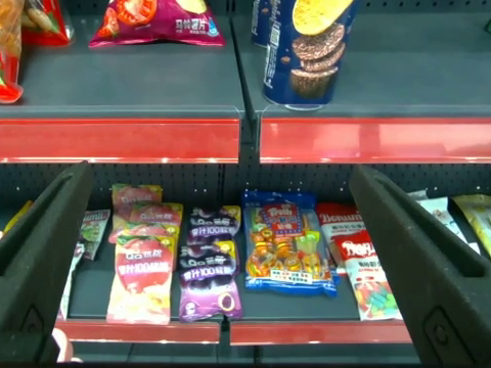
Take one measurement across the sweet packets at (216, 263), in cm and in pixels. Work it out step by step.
Real span ~ 10.7 cm
Opposite edges: (180, 264), (237, 263)
Span in the image = sqrt((237 - 180)**2 + (264 - 263)**2) = 57 px
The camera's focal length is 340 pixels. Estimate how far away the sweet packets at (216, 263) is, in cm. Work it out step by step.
Depth = focal length * real span / span in the image = 340 * 10.7 / 57 = 63.8 cm
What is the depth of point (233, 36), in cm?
45.0
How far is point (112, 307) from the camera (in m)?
0.58
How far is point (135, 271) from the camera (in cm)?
60.2
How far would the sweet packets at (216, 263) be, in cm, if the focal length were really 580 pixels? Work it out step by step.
Depth = focal length * real span / span in the image = 580 * 10.7 / 57 = 108.9 cm
